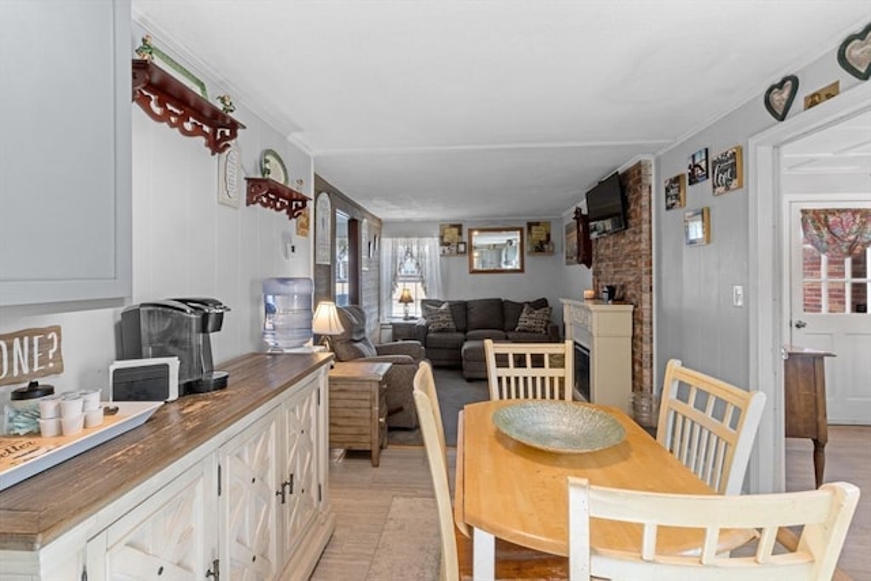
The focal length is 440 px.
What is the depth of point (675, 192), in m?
3.314
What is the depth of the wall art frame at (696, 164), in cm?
300.0
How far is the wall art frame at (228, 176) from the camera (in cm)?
221.1
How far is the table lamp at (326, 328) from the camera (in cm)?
317.3
